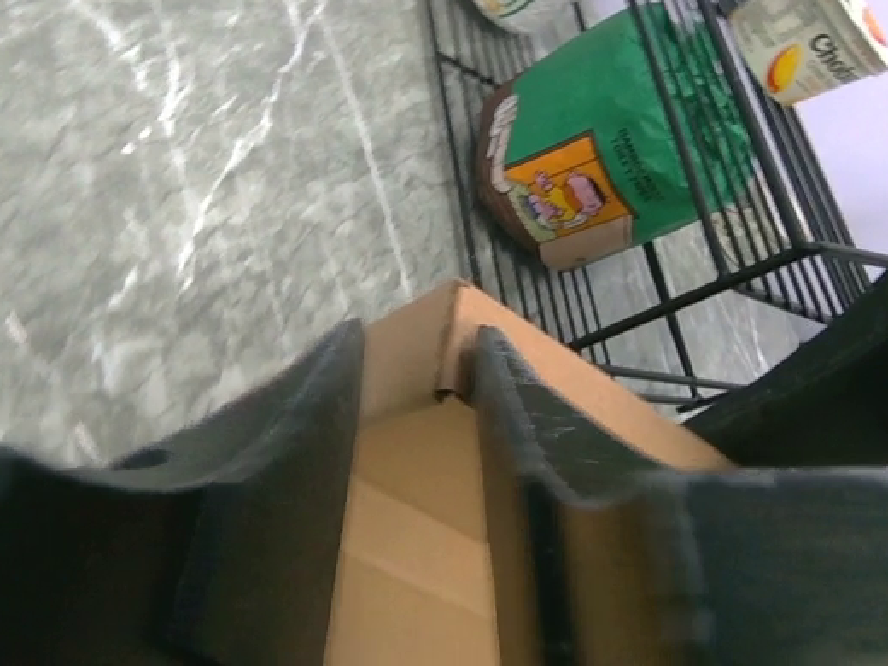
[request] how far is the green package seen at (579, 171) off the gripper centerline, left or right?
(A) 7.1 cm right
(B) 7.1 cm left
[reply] (A) 7.1 cm right
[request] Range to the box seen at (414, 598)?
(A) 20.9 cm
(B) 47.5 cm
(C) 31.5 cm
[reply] (A) 20.9 cm
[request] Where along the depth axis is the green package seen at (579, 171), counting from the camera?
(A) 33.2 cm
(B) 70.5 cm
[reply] (A) 33.2 cm
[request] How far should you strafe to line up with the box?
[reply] 0.3 cm left.
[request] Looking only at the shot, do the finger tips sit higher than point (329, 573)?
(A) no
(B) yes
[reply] (B) yes
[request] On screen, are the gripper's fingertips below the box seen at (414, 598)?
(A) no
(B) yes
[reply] (A) no
